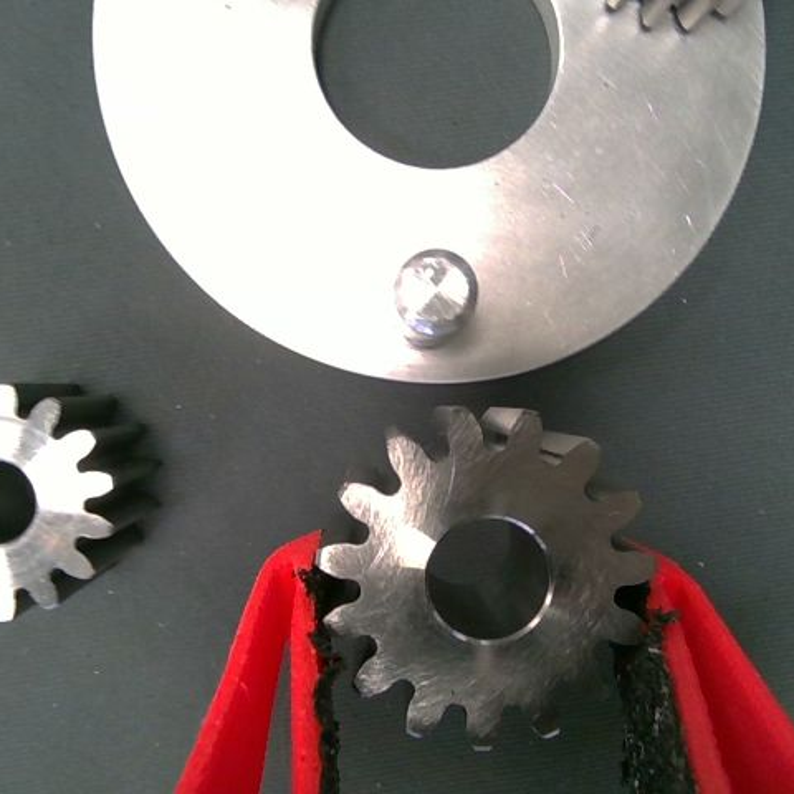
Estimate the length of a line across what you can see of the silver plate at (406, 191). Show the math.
Real size ≈ 12.8 cm
Endpoints: (131, 191), (733, 191)
Apparent size = 733 - 131 = 602 px
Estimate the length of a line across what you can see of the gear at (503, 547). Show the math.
Real size ≈ 4.1 cm
Endpoints: (378, 694), (592, 444)
Apparent size = sqrt((592 - 378)^2 + (694 - 444)^2) = 329 px
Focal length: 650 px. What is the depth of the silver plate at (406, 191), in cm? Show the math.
Depth = focal length * real size / apparent size = 650 * 12.8 / 602 = 13.8 cm
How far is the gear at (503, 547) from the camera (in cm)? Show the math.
Depth = focal length * real size / apparent size = 650 * 4.1 / 329 = 8.1 cm
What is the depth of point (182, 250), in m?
0.134
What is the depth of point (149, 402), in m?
0.141
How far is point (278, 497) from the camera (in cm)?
14.4
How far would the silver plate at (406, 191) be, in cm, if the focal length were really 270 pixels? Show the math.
Depth = focal length * real size / apparent size = 270 * 12.8 / 602 = 5.7 cm
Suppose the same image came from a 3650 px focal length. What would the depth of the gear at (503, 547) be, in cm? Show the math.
Depth = focal length * real size / apparent size = 3650 * 4.1 / 329 = 45.5 cm
